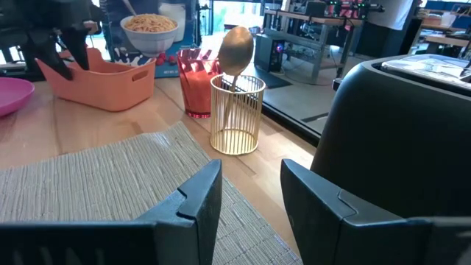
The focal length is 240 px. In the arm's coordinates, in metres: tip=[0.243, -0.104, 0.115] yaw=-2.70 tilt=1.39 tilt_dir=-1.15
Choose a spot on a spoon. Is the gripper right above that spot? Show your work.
Spoon: pixel (236, 51)
Going straight down, the gripper lands: below the image
Offset right in the image: about -0.008 m
Offset up in the image: about 0.219 m
Image right, in the arm's axes = (cos(yaw), sin(yaw)) = (cos(-2.70), sin(-2.70)) = (-0.904, -0.427)
Image up, in the arm's axes = (-sin(yaw), cos(yaw)) = (0.427, -0.904)
Move = offset right * image right + offset up * image up = -0.008 * (-0.904, -0.427) + 0.219 * (0.427, -0.904) = (0.101, -0.195) m
New position = tip + move = (0.243, -0.104) + (0.101, -0.195) = (0.344, -0.299) m
Distance to move = sqrt(0.101^2 + (-0.195)^2) = 0.220 m
Lined up (within 0.02 m)? 0.220 >= 0.02, so no
